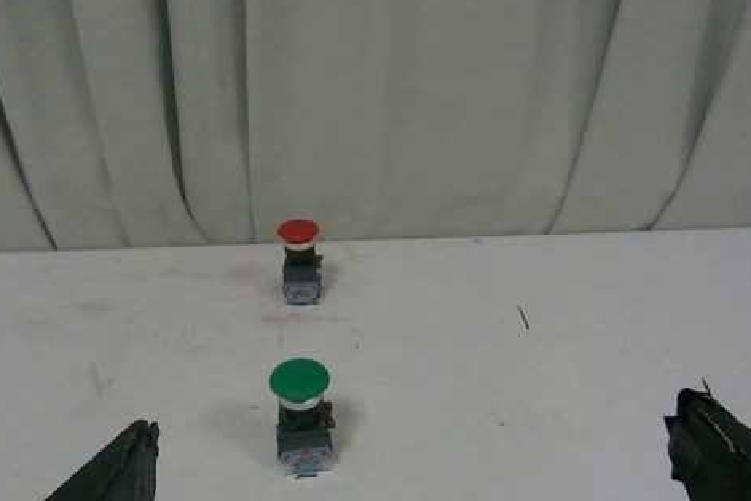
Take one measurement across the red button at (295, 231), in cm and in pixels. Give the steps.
Real size ≈ 3.7 cm
Edge pixels: (278, 231), (318, 231)
Size in the image = 318 - 278 = 40 px
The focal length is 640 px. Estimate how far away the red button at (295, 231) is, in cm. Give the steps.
Depth = focal length * real size / size in the image = 640 * 3.7 / 40 = 59.2 cm
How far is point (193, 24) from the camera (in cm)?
56.0
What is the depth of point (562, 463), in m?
0.434
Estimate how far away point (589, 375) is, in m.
0.512
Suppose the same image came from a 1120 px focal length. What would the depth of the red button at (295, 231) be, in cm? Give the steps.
Depth = focal length * real size / size in the image = 1120 * 3.7 / 40 = 103.6 cm
